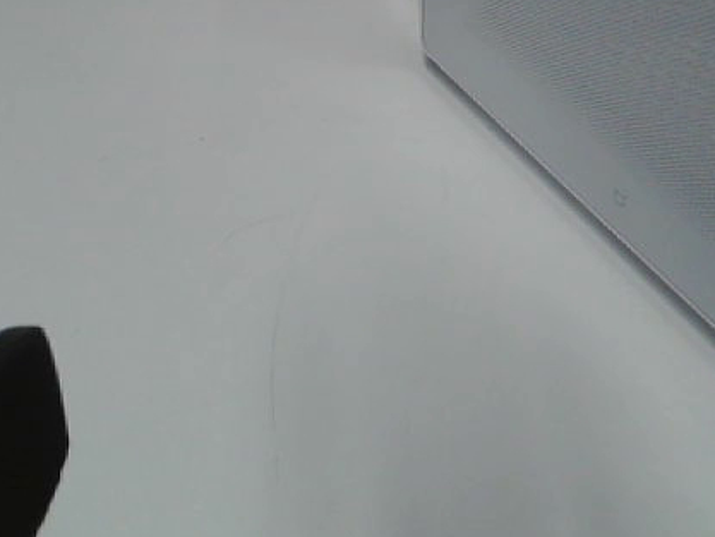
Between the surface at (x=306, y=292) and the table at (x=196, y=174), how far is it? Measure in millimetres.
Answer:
Roughly 106 millimetres in a straight line.
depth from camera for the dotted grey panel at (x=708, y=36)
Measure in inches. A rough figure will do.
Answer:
Depth: 12 inches.
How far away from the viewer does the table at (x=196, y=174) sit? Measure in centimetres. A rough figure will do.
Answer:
Its depth is about 48 centimetres.
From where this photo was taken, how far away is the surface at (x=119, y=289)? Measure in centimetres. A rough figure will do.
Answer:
Looks like 43 centimetres.
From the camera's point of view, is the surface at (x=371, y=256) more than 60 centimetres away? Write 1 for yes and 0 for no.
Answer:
0
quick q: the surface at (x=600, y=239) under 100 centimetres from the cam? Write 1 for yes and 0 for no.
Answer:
1
